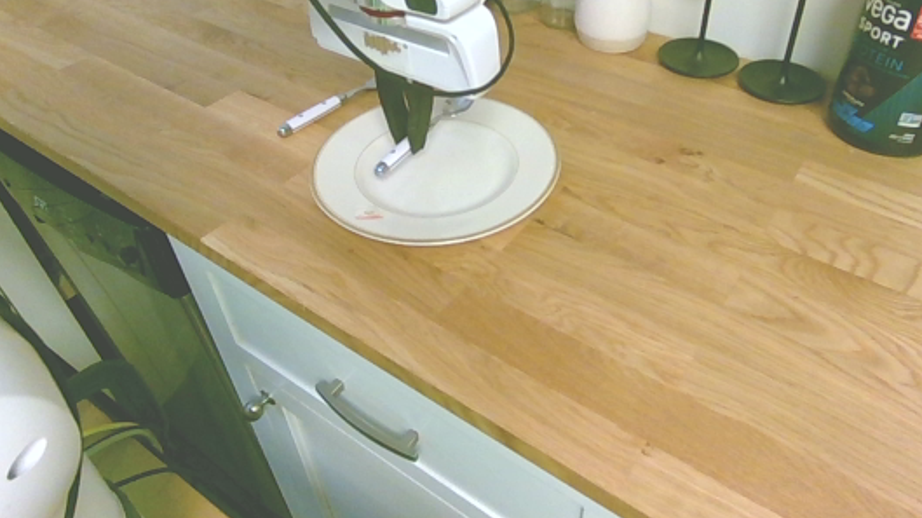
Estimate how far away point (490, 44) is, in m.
0.588
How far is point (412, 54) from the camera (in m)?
0.611
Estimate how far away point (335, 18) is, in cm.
64.0
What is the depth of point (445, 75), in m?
0.603
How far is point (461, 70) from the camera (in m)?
0.589
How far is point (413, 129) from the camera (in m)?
0.683
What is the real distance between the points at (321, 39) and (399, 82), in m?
0.087
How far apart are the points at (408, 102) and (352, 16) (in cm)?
9.3
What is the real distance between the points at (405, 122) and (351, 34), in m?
0.105
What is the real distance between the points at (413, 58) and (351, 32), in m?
0.073
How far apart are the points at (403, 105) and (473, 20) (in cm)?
15.1
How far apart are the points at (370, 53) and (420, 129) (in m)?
0.092
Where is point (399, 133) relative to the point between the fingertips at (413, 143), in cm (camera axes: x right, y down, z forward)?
-1.2, -1.0, -1.6
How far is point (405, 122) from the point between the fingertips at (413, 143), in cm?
2.7
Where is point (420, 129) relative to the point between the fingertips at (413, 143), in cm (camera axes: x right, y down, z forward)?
1.1, -1.2, -2.5
